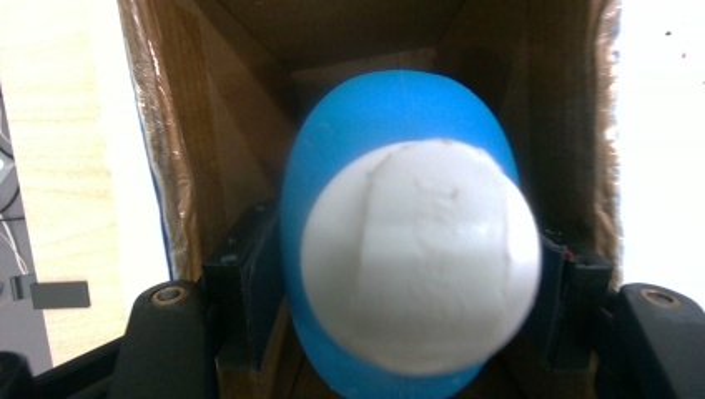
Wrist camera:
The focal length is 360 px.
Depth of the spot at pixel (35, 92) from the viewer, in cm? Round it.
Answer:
~25 cm
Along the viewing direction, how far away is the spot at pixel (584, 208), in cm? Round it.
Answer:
~7 cm
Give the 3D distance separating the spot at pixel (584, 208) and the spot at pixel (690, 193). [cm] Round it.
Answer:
~24 cm
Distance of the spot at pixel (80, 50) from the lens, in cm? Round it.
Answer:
~24 cm
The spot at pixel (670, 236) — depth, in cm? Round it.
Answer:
~24 cm
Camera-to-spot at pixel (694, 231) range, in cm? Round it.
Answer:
~24 cm
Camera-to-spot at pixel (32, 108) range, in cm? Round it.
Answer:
~25 cm
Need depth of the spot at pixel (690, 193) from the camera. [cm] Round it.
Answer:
~23 cm
